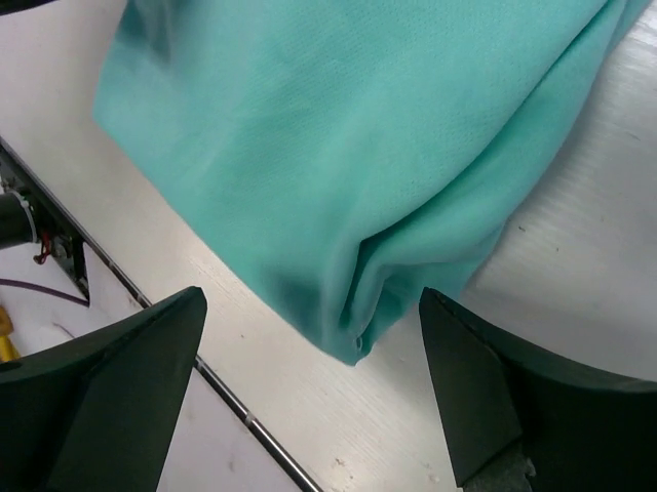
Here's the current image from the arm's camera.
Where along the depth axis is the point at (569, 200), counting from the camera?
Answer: The depth is 137 millimeters.
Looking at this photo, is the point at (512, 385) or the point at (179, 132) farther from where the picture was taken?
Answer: I think the point at (179, 132).
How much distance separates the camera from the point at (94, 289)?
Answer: Looks like 449 millimeters.
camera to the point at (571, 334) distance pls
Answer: Looks like 151 millimeters.
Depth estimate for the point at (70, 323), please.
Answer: 579 millimeters from the camera.
